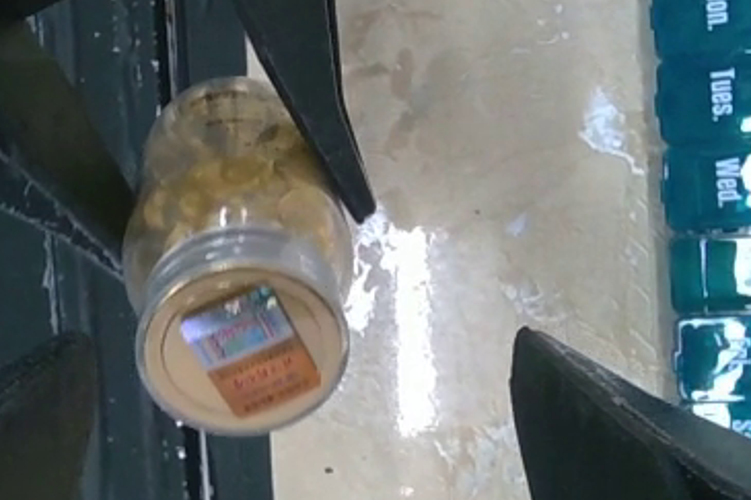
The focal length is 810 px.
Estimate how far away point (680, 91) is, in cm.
26.5
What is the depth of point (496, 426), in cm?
31.7
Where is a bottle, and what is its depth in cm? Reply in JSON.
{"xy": [239, 233], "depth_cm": 15.0}
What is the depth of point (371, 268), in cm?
33.0
